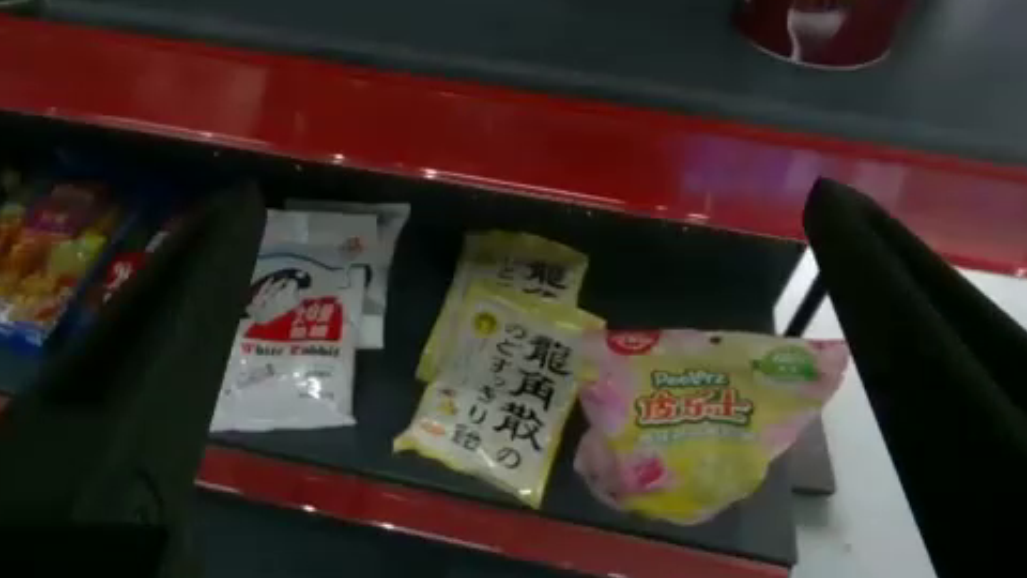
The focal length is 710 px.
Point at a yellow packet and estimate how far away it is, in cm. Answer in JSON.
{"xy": [495, 405], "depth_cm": 62.3}
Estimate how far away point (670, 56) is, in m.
0.284
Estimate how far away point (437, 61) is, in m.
0.277
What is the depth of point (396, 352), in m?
0.680
